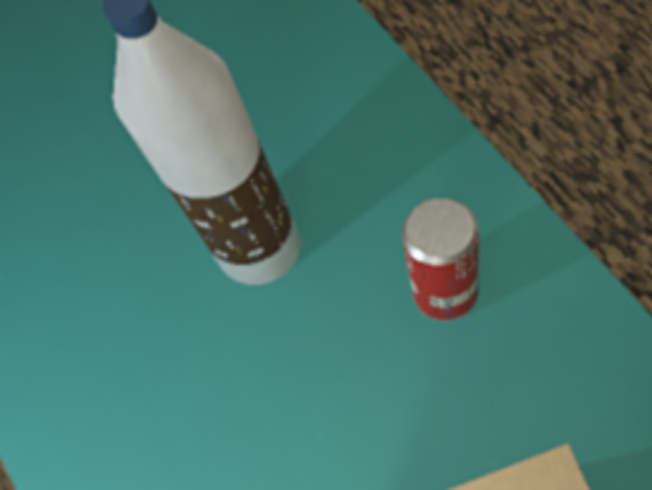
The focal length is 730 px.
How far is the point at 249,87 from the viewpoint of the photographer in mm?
916

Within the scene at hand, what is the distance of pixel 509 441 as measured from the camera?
645mm

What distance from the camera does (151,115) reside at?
1.900ft

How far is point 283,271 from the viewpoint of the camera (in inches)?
30.58

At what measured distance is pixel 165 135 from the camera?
0.585 metres

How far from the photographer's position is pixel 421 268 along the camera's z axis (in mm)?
639

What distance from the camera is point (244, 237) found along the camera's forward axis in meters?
0.707

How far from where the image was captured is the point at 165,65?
562 mm

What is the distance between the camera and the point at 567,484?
52.5cm
